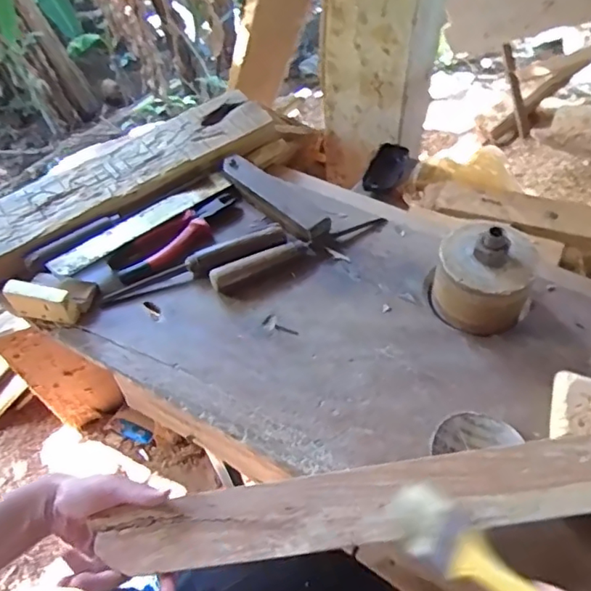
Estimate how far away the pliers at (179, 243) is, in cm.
72.9
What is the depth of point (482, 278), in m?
0.553
